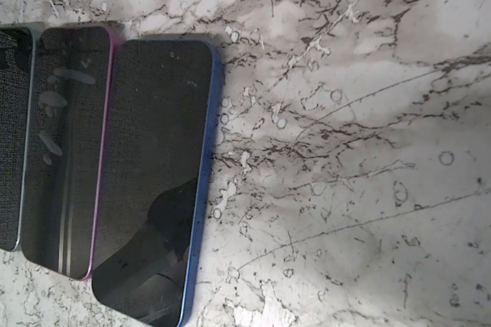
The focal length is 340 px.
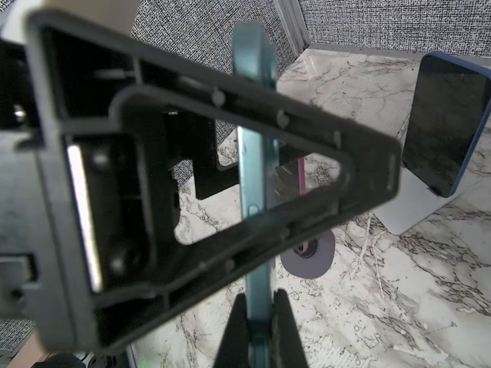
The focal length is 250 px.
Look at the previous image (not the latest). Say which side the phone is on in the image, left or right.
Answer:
Left.
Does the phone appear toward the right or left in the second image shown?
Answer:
Right.
